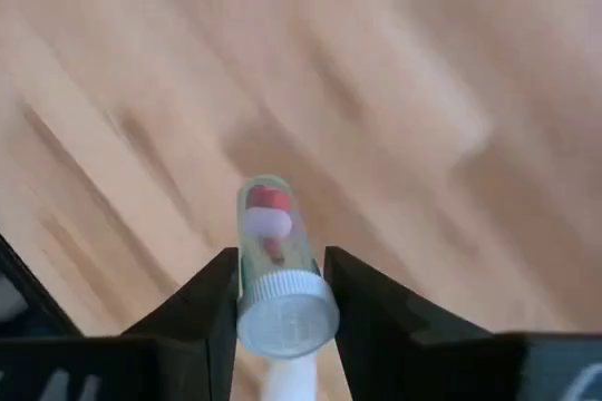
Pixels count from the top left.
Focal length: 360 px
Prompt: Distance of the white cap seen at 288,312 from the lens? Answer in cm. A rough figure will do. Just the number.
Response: 8

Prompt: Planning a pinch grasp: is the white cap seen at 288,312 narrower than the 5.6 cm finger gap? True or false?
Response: True

